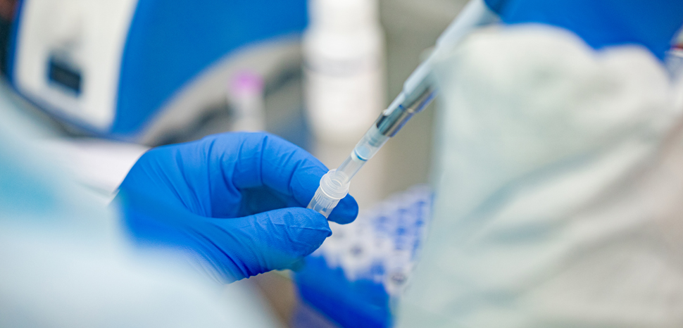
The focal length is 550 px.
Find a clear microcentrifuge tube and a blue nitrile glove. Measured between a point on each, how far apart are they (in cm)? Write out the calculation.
Clear microcentrifuge tube: pixel (329, 192), depth ≈ 30.8 cm
Blue nitrile glove: pixel (231, 203), depth ≈ 33.0 cm
Offset in the image plane ≈ 6.0 cm
Depth offset = 33.0 - 30.8 = 2.2 cm
Total distance = √(offset in the image plane² + depth offset²) = √(6.0² + 2.2²) = 6.4 cm
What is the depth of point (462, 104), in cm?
30.0
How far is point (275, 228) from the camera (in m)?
0.288
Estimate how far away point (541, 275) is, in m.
0.262
